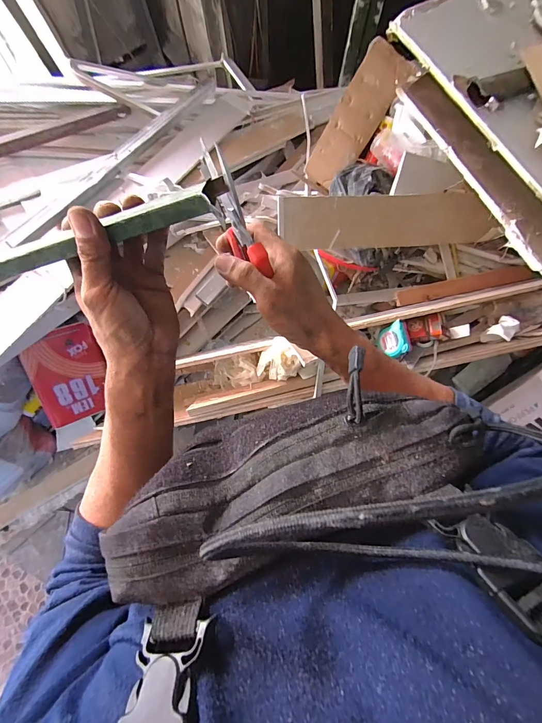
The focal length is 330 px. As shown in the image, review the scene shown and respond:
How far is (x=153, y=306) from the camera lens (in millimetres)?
287

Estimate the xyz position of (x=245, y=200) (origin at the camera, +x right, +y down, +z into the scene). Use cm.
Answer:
(-7.0, -45.0, 91.4)

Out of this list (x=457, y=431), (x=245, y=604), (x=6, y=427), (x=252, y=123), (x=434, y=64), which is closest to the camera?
(x=245, y=604)

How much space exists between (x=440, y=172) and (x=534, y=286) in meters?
0.316

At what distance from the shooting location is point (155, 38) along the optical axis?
1847 millimetres

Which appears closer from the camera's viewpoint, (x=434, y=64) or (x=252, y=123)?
(x=434, y=64)

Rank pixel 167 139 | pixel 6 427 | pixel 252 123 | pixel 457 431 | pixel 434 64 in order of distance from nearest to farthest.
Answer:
pixel 457 431 → pixel 434 64 → pixel 6 427 → pixel 167 139 → pixel 252 123

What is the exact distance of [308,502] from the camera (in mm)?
195

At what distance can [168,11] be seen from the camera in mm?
1735

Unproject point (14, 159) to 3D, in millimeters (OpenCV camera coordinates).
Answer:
(-650, -512, 831)

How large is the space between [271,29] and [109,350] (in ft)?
6.135

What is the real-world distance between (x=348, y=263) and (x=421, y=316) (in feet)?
0.745

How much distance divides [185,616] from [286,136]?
1.189 metres

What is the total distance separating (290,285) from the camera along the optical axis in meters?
0.282

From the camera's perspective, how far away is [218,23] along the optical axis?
1.461m

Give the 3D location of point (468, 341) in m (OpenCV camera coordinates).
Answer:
(0.435, -0.045, 0.721)

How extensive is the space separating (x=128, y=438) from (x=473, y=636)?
0.266 meters

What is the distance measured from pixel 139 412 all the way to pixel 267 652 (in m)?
0.199

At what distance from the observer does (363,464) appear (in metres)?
0.205

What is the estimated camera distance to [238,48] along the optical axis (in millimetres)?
1525

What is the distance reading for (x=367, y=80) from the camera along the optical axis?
0.736m

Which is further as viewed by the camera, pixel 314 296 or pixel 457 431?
pixel 314 296

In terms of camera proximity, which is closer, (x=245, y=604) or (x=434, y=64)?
(x=245, y=604)
